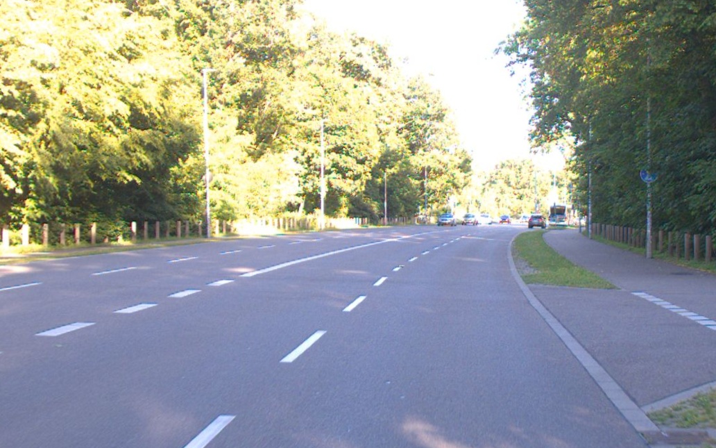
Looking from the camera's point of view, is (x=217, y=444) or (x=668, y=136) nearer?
(x=217, y=444)

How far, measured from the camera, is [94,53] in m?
41.3

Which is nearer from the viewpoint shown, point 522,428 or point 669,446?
point 669,446

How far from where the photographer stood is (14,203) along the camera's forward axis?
40.7 metres

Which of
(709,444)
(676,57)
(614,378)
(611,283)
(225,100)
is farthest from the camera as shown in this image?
(225,100)

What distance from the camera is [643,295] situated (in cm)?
2007

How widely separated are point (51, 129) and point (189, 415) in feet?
99.6

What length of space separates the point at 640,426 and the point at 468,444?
5.03 feet

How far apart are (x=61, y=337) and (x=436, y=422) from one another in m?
6.13

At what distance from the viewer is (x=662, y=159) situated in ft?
115

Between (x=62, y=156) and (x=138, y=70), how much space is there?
5.94 m

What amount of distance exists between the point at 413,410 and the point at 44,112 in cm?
3058

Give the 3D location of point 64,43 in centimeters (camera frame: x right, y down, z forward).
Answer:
(-1050, -617, 4092)

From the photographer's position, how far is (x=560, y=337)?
14.0 metres

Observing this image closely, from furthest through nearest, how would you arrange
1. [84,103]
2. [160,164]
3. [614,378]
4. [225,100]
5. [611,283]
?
[225,100] > [160,164] > [84,103] > [611,283] > [614,378]

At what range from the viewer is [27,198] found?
39.7 m

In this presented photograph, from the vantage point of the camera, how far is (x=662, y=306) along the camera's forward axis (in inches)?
698

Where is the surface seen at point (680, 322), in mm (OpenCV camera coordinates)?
(4456, 1300, 15266)

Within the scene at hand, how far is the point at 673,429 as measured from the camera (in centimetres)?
804

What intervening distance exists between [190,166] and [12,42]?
2265 cm

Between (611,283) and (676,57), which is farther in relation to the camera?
(676,57)

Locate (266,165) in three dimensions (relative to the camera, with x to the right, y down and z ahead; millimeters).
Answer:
(-6379, -3937, 79412)

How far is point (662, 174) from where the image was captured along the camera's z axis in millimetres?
35922
